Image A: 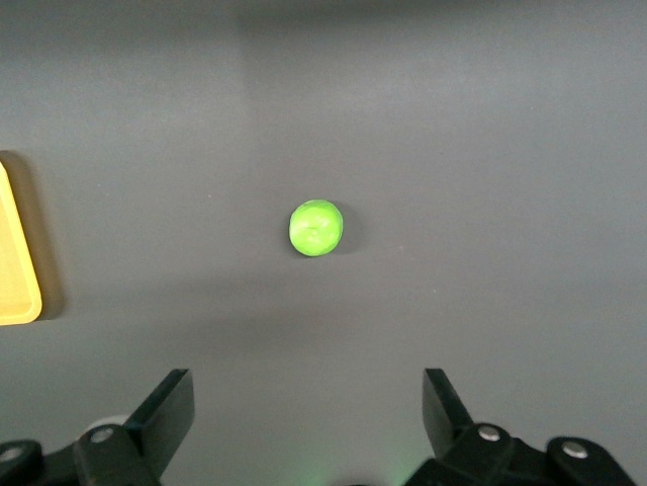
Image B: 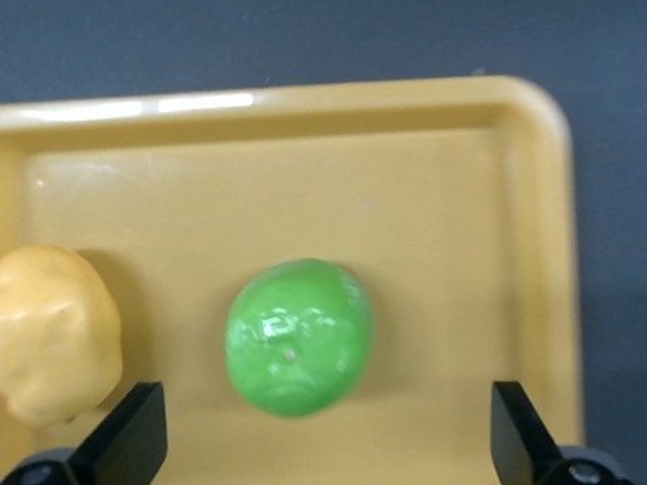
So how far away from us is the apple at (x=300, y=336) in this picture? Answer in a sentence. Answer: The camera is separated from the apple at (x=300, y=336) by 25.4 cm.
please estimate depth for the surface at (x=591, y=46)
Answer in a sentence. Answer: The distance from the camera to the surface at (x=591, y=46) is 30.5 cm.
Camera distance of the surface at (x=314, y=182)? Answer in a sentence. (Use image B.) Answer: From where the picture was taken, the surface at (x=314, y=182) is about 32.0 cm away.
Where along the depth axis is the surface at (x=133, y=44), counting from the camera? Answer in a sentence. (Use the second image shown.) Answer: The camera sees the surface at (x=133, y=44) at a depth of 31.9 cm.
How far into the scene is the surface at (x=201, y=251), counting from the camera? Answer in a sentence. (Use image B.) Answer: The estimated depth of the surface at (x=201, y=251) from the camera is 32.6 cm.
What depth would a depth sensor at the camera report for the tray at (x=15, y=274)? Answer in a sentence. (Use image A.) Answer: The tray at (x=15, y=274) lies at roughly 60.9 cm from the camera.
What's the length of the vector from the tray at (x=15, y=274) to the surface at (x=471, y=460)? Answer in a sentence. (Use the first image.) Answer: In the real scene, the tray at (x=15, y=274) and the surface at (x=471, y=460) are separated by 73.4 cm, point to point.
